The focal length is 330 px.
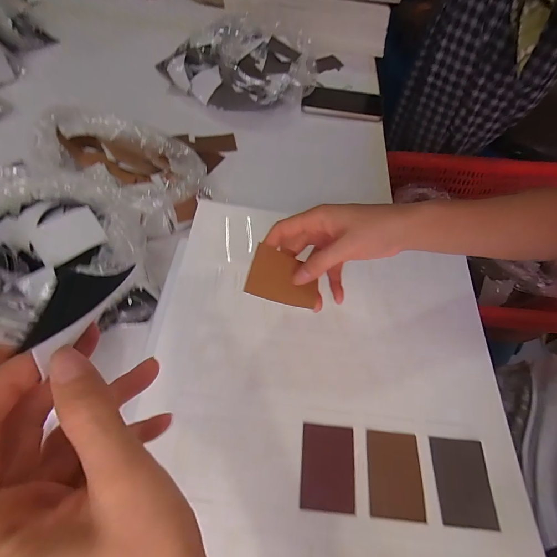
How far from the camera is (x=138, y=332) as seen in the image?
376 millimetres

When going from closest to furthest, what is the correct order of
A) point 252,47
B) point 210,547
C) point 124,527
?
point 124,527 < point 210,547 < point 252,47

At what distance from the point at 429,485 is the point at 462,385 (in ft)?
0.34

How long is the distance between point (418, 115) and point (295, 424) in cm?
77.4

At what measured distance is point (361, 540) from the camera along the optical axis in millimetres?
265

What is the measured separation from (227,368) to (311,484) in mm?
128

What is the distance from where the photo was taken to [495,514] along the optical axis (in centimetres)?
27.8

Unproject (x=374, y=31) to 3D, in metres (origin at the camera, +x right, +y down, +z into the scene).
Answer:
(0.207, -0.534, 0.707)

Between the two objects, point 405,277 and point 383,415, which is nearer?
point 383,415

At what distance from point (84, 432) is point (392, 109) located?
924mm

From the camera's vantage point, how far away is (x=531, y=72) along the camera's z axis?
598mm

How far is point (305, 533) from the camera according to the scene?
0.27m

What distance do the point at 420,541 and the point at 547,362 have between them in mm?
270

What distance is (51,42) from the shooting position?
0.68 m

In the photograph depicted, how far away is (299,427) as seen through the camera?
0.31 m

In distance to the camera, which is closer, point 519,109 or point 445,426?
point 445,426

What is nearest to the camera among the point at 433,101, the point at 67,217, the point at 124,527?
the point at 124,527

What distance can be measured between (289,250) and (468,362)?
0.23 metres

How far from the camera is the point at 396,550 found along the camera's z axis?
263mm

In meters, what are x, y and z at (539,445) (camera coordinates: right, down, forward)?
(0.268, 0.172, 0.337)

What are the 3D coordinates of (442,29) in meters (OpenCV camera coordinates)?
(0.322, -0.488, 0.643)

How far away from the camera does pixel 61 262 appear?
34.0 cm

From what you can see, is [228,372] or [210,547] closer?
[210,547]
